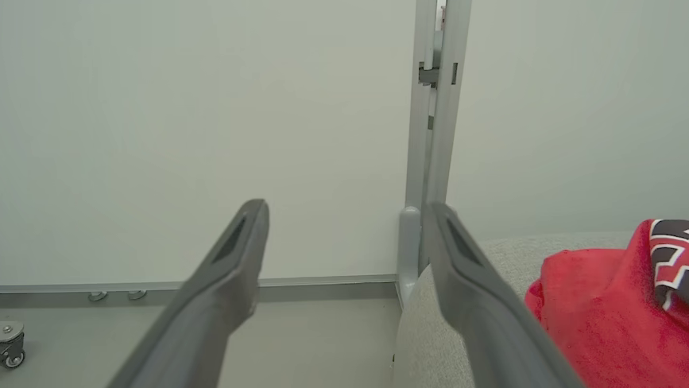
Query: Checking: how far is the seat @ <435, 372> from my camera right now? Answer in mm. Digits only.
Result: 340
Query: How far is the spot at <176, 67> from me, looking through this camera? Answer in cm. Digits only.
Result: 57.3
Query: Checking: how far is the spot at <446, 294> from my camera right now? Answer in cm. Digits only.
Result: 8.9
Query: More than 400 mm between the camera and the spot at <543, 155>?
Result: Yes.
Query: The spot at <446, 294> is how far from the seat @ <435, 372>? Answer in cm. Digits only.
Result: 28.8
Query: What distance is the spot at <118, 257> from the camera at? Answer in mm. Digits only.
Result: 720
